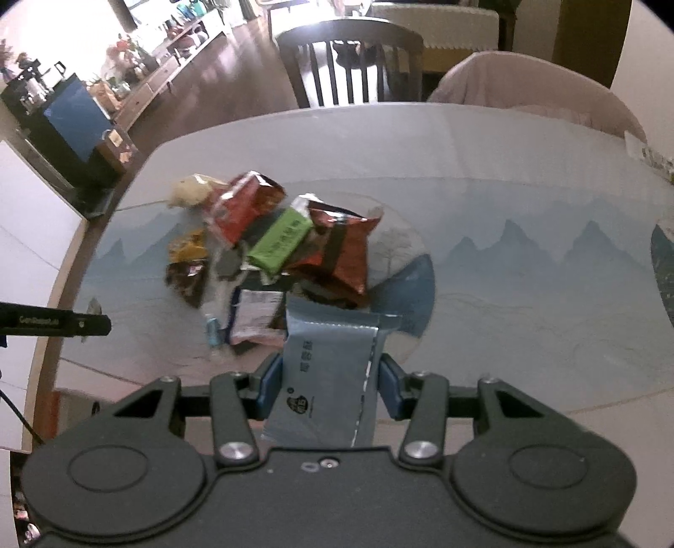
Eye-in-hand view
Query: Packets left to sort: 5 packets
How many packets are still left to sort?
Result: There are 5 packets left to sort.
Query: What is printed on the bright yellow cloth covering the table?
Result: The table covering isn't bright yellow; it is pale whitish-grey with blue-grey mountains printed on it.
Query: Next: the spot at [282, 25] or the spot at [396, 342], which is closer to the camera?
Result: The spot at [396, 342]
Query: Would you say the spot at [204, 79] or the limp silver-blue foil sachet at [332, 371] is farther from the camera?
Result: The spot at [204, 79]
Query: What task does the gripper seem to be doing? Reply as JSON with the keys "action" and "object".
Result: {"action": "picking up or moving", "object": "packet"}
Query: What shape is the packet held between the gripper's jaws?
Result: Roughly rectangular
